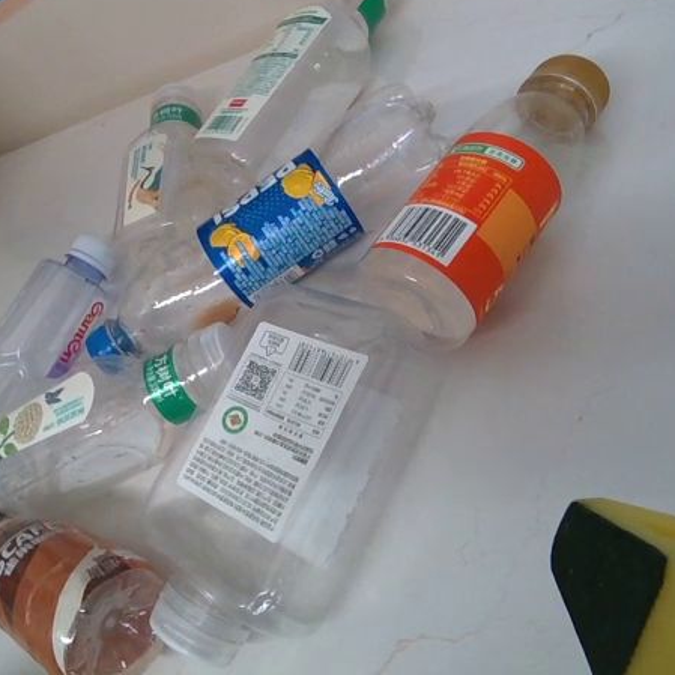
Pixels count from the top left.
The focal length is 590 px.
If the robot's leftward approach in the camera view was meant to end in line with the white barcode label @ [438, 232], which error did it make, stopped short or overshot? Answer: overshot
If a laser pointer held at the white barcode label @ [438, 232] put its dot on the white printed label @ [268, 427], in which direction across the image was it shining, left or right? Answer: left
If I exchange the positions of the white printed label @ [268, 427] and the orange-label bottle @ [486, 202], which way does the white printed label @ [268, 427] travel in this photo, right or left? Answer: right
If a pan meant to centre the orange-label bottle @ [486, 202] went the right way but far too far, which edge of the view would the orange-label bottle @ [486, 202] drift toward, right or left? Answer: left
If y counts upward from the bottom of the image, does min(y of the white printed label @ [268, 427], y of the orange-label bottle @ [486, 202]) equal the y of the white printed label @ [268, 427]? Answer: yes
